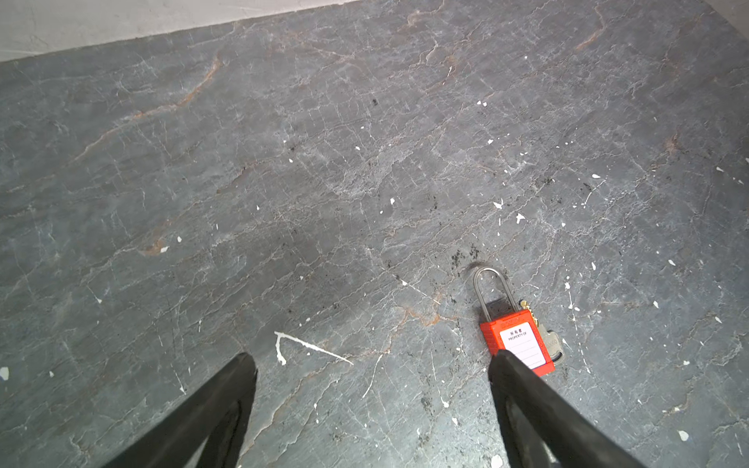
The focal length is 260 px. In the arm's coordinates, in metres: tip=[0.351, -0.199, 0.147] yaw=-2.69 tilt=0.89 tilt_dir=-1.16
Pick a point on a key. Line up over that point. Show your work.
Key: pixel (552, 344)
Spot straight below the gripper: (363, 359)
Offset right in the picture ~ 0.165 m
Offset up in the picture ~ 0.010 m
Picture right, in the arm's axes = (cos(yaw), sin(yaw)) = (cos(-2.69), sin(-2.69)) = (-0.900, -0.436)
Picture up, in the arm's axes = (-sin(yaw), cos(yaw)) = (0.436, -0.900)
Move = offset right * picture right + offset up * picture up = 0.165 * (-0.900, -0.436) + 0.010 * (0.436, -0.900) = (-0.144, -0.081) m
Target = tip + move = (0.351, -0.199) + (-0.144, -0.081) = (0.207, -0.280) m
Distance to move = sqrt((-0.144)**2 + (-0.081)**2) = 0.165 m
Lined up before moving (within 0.02 m)? 0.165 >= 0.02, so no
